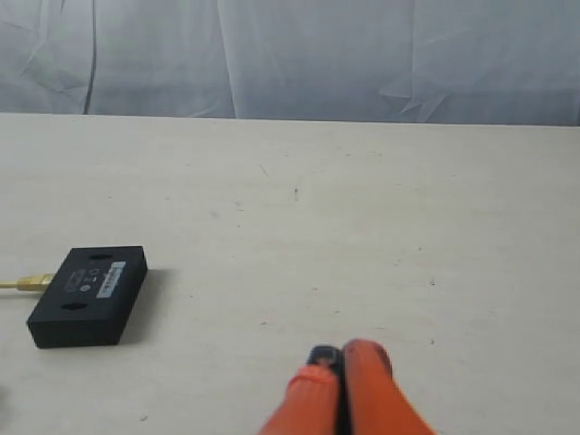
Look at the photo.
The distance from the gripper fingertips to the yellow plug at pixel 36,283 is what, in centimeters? 34.9 cm.
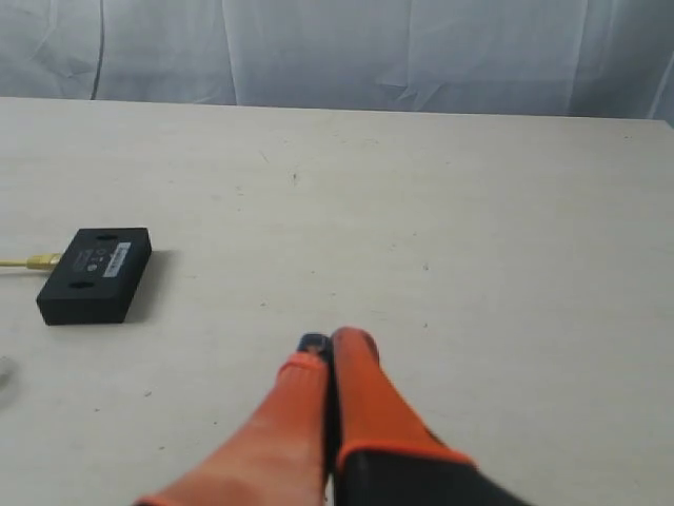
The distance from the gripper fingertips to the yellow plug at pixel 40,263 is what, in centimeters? 34.9 cm.
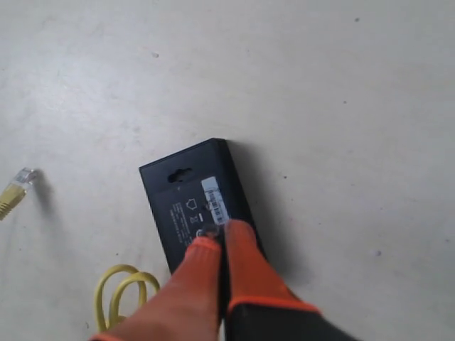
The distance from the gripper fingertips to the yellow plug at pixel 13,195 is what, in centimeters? 19.9 cm.
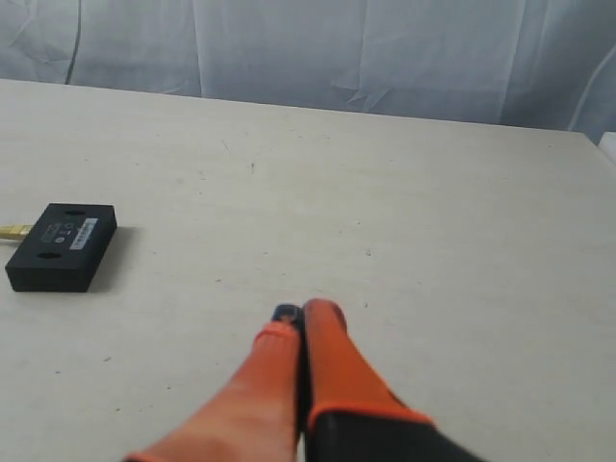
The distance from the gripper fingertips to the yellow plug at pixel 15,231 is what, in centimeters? 35.1 cm.
